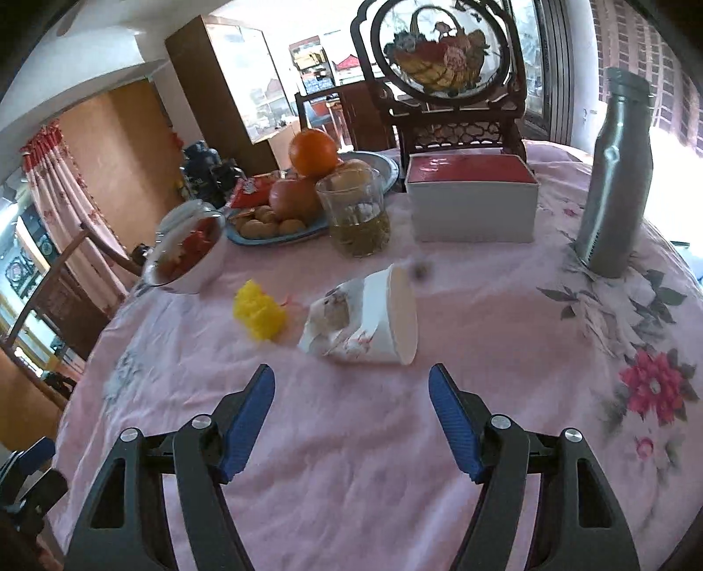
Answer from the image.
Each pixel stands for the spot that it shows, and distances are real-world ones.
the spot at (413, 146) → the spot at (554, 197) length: 23.5 cm
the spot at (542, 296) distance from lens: 20.0 cm
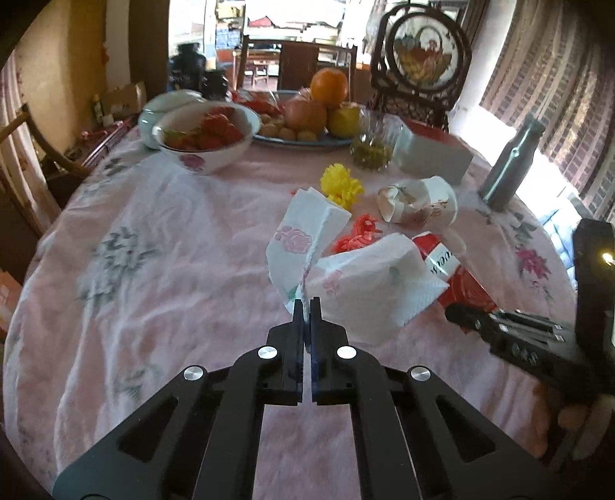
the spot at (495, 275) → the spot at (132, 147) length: 61.7 cm
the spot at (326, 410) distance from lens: 14.0 cm
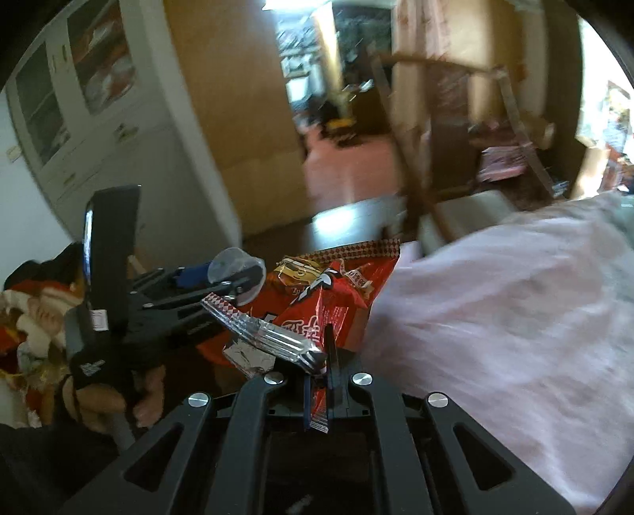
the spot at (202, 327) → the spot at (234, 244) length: 124.9 cm
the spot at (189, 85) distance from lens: 85.8 cm
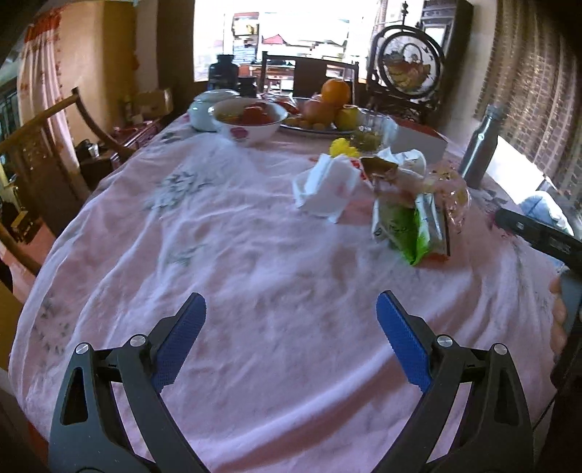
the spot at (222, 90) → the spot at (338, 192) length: 42.1 cm
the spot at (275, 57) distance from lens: 95.1 cm
